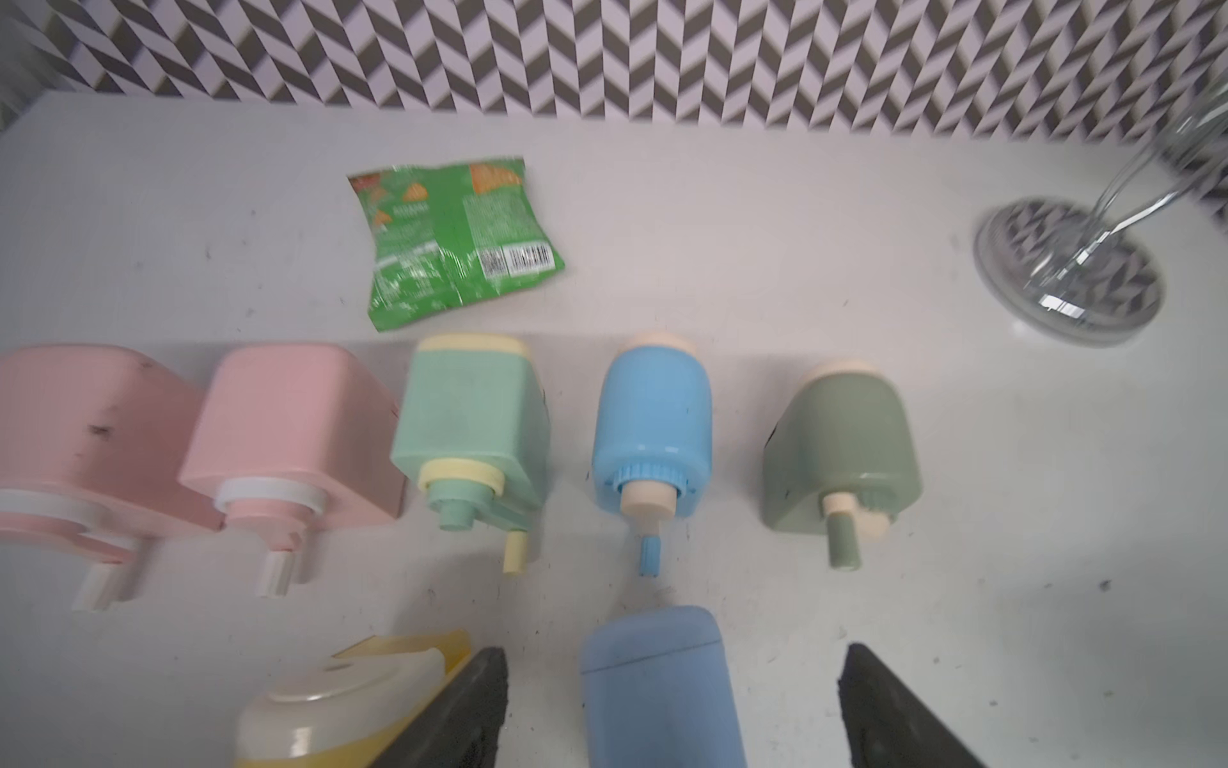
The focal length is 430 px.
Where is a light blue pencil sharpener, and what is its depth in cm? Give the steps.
Position in the image: (654, 411)
Edge pixels: (647, 575), (657, 332)
Span in pixels = √((657 − 647)² + (575 − 332)²) = 243 px
Real span ≈ 11.7 cm
Depth = focal length × real span / span in pixels = 430 × 11.7 / 243 = 20.7 cm
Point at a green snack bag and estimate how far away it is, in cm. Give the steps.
Position in the image: (462, 246)
Edge pixels: (429, 167), (470, 303)
Span in pixels = √((470 − 429)² + (303 − 167)²) = 142 px
Real span ≈ 10.3 cm
Depth = focal length × real span / span in pixels = 430 × 10.3 / 142 = 31.2 cm
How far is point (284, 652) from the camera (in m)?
0.210
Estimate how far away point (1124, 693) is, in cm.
23.5
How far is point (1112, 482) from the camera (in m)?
0.297
